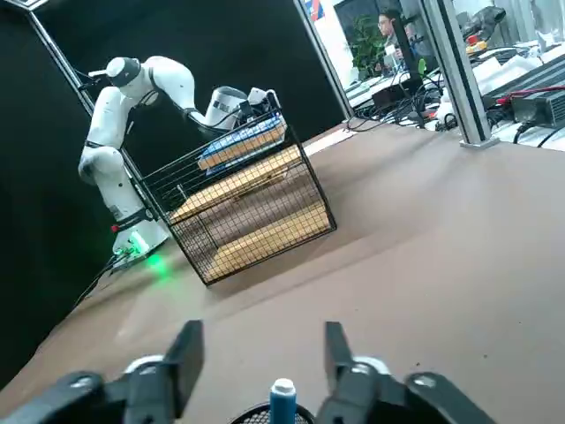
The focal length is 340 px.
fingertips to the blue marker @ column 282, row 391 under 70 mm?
Yep

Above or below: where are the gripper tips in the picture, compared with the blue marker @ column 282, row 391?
Above

